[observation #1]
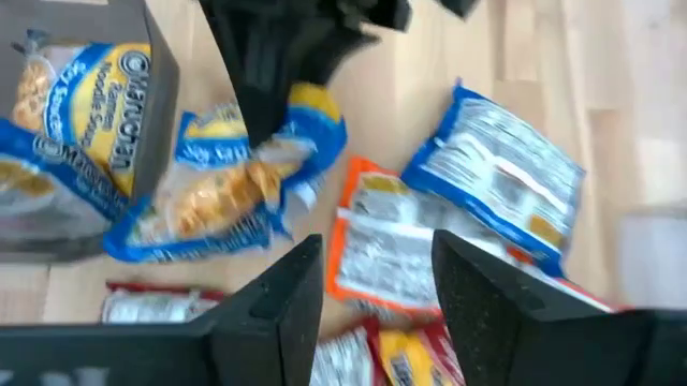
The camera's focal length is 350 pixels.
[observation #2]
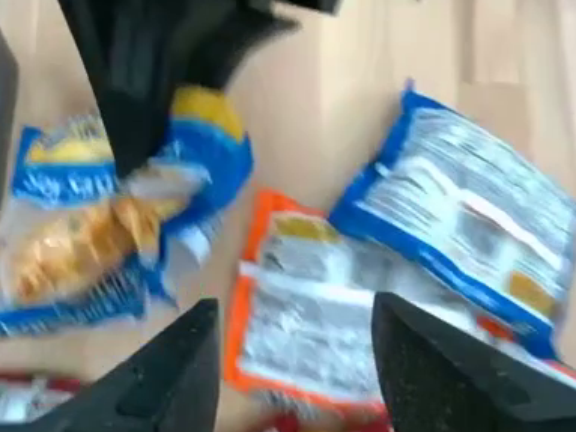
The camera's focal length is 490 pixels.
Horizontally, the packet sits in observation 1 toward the right.
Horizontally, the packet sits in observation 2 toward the right.
